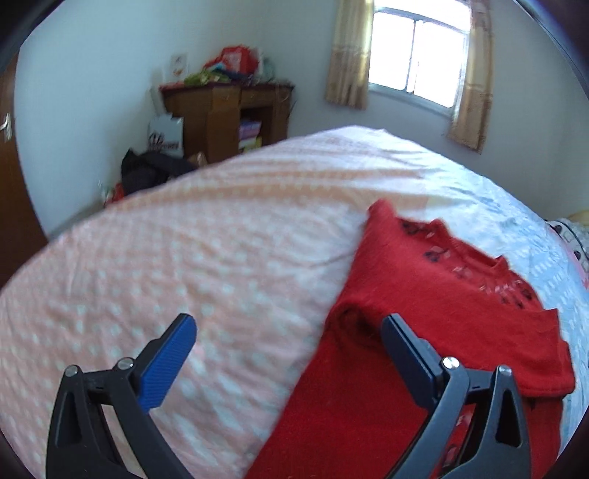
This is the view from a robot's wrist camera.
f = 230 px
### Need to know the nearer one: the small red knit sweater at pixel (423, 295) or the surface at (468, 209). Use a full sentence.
Of the small red knit sweater at pixel (423, 295) and the surface at (468, 209), nearest the camera position is the small red knit sweater at pixel (423, 295).

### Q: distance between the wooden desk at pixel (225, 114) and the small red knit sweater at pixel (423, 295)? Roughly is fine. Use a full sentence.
Between the wooden desk at pixel (225, 114) and the small red knit sweater at pixel (423, 295), the distance is 160 cm.

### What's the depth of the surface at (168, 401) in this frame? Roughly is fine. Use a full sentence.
Seen from the camera, the surface at (168, 401) lies at a depth of 10 cm.

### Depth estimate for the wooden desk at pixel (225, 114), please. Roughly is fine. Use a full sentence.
The wooden desk at pixel (225, 114) lies at roughly 131 cm from the camera.

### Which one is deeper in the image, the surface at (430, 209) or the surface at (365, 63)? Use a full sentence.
Comparing how far the surface at (365, 63) and the surface at (430, 209) are from the camera, the farther is the surface at (365, 63).

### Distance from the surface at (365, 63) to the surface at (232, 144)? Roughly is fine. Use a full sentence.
The real-world distance between the surface at (232, 144) and the surface at (365, 63) is approximately 138 cm.

